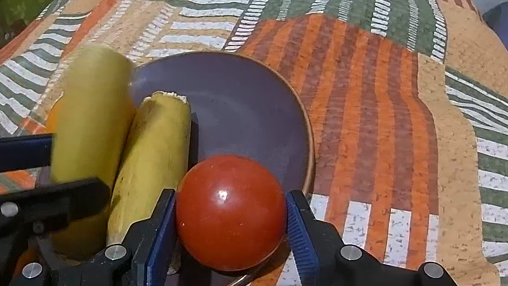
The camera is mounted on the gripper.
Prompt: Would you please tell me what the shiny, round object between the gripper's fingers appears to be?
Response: It appears to be a red tomato.

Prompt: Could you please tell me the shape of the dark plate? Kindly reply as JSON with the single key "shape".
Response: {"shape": "round"}

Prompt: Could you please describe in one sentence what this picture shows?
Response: A gripper's dark fingers are on either side of a red tomato, beside yellowish elongated objects on a dark plate that rests on a patterned cloth.

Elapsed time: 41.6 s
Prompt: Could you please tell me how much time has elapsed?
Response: The elapsed time is 41.6 seconds.

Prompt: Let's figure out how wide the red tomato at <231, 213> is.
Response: The red tomato at <231, 213>: about 4.2 centimeters.

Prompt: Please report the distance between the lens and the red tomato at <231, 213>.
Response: That's 9.5 centimeters.

